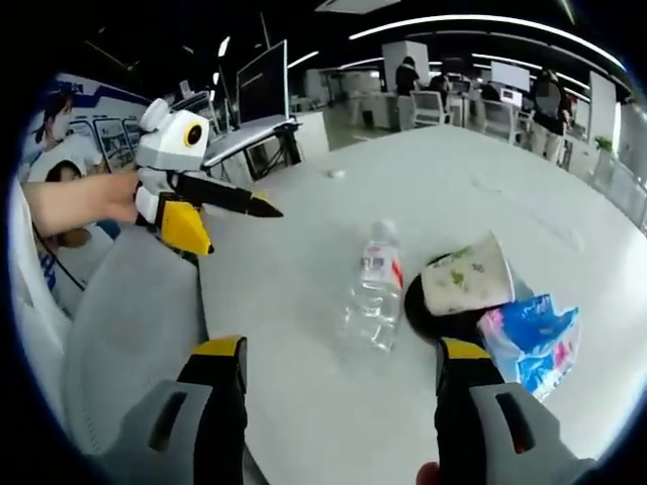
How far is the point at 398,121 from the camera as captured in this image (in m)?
3.28

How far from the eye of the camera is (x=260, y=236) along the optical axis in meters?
0.37

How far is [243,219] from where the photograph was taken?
0.43 metres

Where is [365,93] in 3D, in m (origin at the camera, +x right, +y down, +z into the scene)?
(0.627, -3.439, 3.857)

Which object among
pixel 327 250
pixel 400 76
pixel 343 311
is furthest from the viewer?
pixel 400 76

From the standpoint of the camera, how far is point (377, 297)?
18.2 centimetres

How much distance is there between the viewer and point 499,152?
0.56 m

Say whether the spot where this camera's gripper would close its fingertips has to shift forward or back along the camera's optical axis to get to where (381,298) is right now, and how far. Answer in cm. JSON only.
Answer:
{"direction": "forward", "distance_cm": 5.3}

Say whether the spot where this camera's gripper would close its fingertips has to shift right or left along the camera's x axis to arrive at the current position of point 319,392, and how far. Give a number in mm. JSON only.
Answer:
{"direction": "left", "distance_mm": 28}

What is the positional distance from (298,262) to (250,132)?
40.8 centimetres

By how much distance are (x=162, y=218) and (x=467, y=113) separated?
3.82m

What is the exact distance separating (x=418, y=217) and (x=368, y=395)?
11.00 inches

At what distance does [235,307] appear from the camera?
0.853ft

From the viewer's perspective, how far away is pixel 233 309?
25.8 cm

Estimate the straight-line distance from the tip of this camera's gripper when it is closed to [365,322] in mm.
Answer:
43

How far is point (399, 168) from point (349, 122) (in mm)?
4530

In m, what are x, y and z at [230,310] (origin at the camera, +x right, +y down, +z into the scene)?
(-0.145, 0.087, 0.256)

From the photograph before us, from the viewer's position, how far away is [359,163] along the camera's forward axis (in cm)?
55.4

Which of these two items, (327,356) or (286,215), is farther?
(286,215)

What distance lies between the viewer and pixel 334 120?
414.3 centimetres

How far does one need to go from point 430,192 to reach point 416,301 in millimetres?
263

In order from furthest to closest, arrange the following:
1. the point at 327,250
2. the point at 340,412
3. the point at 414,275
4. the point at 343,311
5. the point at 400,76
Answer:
the point at 400,76 > the point at 327,250 > the point at 414,275 > the point at 343,311 > the point at 340,412

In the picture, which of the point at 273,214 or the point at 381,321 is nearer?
the point at 381,321

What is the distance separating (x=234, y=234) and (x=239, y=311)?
0.631 feet

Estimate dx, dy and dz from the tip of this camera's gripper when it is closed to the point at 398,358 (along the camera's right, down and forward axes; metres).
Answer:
(0.049, 0.054, 0.056)

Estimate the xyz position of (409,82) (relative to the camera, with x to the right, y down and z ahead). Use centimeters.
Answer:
(107.7, -245.0, 234.2)
